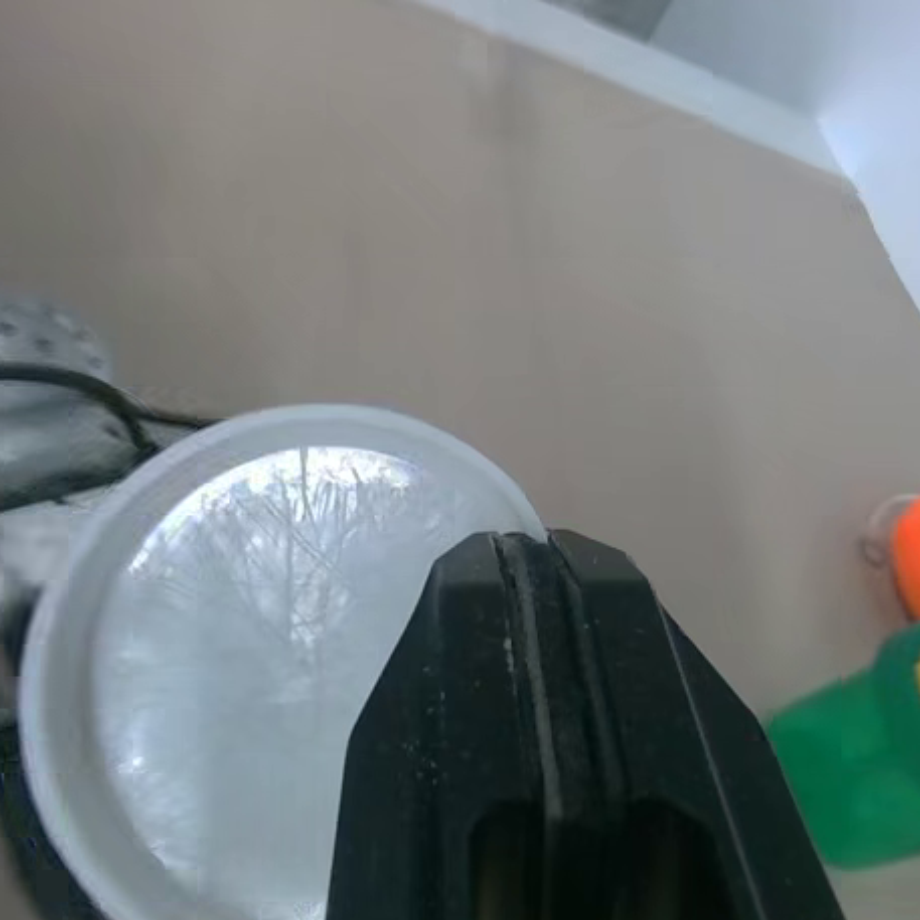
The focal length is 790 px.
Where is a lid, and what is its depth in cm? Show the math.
Pixel: (216, 633)
Edges: (107, 914), (375, 412)
Span in the image = sqrt((375 - 107)^2 + (914 - 412)^2) = 569 px
Physical span: about 6.8 cm
Distance = focal length * physical span / span in the image = 790 * 6.8 / 569 = 9.4 cm
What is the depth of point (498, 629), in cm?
6.9
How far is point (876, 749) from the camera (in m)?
0.269
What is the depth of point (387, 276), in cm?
38.7
